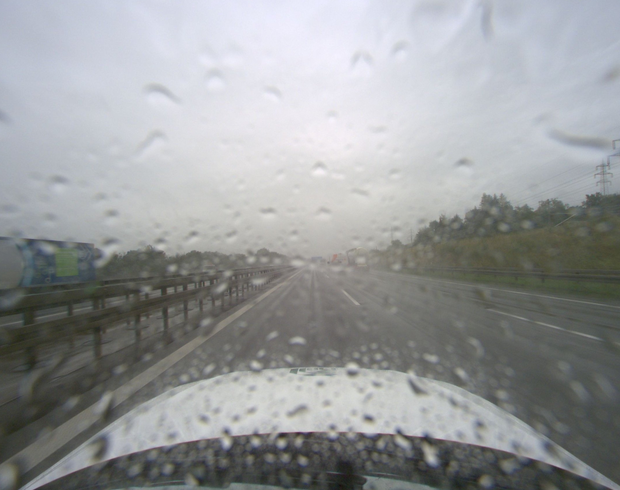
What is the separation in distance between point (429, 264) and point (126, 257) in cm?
4684

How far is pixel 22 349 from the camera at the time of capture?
12.7 ft

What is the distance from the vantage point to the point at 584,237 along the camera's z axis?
20015 mm

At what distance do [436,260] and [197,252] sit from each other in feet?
199

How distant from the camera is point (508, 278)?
18.4m

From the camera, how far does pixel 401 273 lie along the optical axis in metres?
41.8

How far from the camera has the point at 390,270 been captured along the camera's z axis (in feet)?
139

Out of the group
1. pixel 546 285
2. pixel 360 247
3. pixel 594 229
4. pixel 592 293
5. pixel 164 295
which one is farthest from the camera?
pixel 360 247

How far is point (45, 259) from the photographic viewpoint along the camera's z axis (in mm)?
18812

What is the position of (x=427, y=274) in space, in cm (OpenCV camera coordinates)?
(1217, 303, 2910)

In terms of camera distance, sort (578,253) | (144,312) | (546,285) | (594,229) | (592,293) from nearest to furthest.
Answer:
(144,312), (592,293), (546,285), (578,253), (594,229)

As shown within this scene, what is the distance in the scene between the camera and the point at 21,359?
4078 mm

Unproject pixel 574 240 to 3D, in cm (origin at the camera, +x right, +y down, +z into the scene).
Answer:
(1867, -28, 1997)

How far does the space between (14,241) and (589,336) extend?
26.0 meters

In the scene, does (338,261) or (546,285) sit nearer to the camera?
(546,285)

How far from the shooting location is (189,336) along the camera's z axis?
19.4 feet

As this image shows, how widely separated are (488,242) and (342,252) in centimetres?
1477

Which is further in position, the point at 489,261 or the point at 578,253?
the point at 489,261

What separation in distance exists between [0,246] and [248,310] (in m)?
17.4

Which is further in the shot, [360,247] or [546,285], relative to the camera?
[360,247]

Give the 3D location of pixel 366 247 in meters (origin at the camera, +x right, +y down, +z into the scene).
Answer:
(9.00, 0.53, 44.95)

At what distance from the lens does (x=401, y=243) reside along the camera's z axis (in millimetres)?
42122

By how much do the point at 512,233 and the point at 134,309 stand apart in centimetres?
3068
